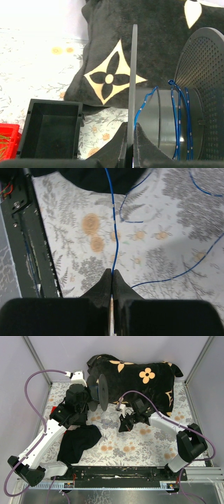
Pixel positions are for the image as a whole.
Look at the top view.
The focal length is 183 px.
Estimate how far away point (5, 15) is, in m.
0.537
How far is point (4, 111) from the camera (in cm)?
46.9
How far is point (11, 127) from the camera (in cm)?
38.5
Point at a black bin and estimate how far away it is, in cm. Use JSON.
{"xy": [53, 133], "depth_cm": 46.7}
